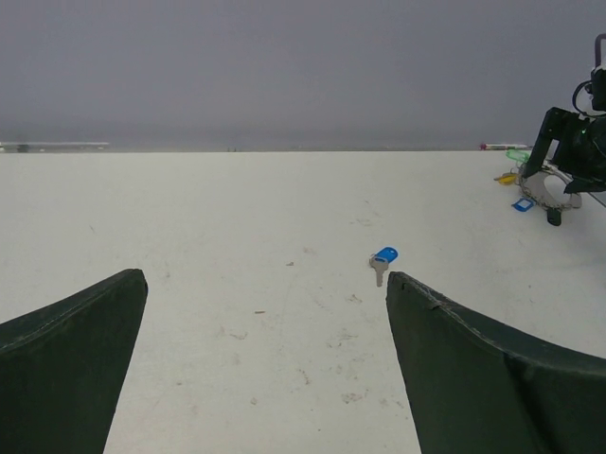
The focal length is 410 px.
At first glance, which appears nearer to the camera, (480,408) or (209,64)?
(480,408)

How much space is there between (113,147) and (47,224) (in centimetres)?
22.8

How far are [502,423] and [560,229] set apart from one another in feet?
2.513

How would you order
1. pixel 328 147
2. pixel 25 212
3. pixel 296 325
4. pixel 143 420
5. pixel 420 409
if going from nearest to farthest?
1. pixel 420 409
2. pixel 143 420
3. pixel 296 325
4. pixel 25 212
5. pixel 328 147

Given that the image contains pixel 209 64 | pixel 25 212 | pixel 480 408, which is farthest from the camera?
pixel 209 64

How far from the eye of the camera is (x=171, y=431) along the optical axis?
1.208 feet

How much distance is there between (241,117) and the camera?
2.431 ft

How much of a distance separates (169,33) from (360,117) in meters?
0.379

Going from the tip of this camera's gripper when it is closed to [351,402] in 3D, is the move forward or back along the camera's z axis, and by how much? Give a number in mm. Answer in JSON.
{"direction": "forward", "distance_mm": 273}

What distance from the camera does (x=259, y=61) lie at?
0.679 metres

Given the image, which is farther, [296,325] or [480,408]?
[296,325]

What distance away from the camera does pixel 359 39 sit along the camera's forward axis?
2.290ft

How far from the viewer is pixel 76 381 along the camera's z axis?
0.096 meters

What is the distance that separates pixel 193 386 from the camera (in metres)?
0.404

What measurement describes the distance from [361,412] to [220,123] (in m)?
0.538

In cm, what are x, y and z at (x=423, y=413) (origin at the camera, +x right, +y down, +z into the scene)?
(3.3, 5.1, 11.3)

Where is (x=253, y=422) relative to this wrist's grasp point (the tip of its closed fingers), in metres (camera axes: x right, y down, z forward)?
(-0.034, 0.169, 0.239)

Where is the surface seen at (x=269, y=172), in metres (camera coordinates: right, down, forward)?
(-0.059, -0.093, 0.706)

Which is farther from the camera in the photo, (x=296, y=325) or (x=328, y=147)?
(x=328, y=147)

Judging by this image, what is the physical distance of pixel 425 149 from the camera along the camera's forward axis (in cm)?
90.9

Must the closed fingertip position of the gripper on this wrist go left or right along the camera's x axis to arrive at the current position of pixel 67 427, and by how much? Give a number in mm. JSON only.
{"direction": "left", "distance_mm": 42}

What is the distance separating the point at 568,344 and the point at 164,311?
1.650 feet

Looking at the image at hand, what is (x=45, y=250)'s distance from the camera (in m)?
0.498

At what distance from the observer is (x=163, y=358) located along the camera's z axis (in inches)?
16.51

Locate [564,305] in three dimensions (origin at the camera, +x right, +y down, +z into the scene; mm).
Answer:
(362, 110, 583)

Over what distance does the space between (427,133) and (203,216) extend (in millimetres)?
531

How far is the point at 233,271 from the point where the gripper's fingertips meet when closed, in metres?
0.386
